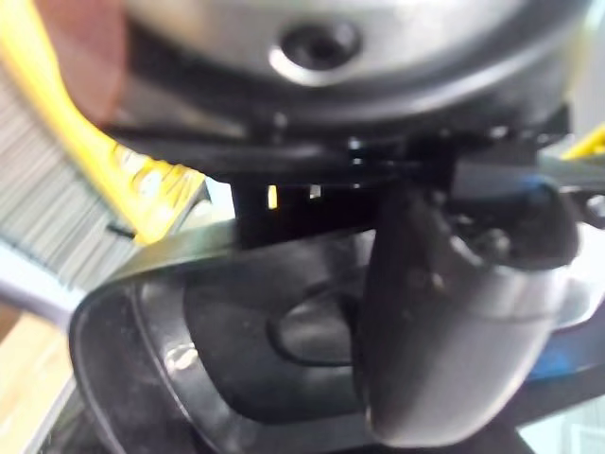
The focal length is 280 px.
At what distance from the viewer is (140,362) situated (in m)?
0.12

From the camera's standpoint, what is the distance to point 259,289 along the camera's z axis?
0.11m

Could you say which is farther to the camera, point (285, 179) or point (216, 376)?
point (216, 376)

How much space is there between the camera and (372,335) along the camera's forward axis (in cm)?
7.0

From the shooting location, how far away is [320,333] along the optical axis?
0.12 meters

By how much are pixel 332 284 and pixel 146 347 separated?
84mm

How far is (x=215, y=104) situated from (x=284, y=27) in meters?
0.02

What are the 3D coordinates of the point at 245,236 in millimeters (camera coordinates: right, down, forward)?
(-22, -2, 88)

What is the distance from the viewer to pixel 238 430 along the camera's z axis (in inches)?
5.89

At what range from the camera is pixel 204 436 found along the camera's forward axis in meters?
0.14

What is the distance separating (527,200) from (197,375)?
148mm

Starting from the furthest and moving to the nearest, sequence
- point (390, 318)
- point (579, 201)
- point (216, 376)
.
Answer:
point (216, 376), point (579, 201), point (390, 318)

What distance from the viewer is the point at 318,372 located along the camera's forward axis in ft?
0.45

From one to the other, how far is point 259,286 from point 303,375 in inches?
2.22

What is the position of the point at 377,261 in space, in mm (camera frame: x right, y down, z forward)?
(15, 4, 67)

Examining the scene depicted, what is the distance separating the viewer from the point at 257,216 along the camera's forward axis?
99 mm

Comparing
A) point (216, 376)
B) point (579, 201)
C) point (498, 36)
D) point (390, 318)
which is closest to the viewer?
point (498, 36)

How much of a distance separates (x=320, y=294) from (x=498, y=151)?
7.9cm

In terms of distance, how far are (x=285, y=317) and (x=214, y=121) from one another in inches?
3.48

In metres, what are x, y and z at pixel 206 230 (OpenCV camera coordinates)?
(-0.038, -0.005, 0.100)

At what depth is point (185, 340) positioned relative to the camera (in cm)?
13.0

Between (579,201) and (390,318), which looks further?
(579,201)

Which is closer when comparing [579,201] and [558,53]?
[558,53]
